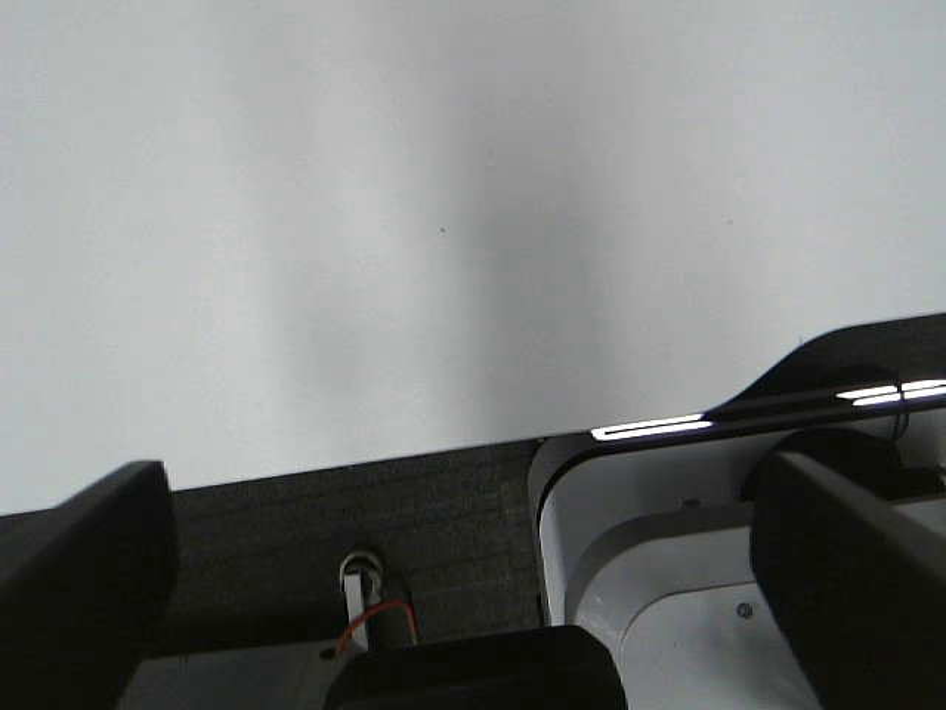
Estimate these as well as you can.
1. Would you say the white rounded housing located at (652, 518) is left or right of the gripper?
right
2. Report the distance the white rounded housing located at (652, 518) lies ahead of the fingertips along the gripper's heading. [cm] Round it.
27
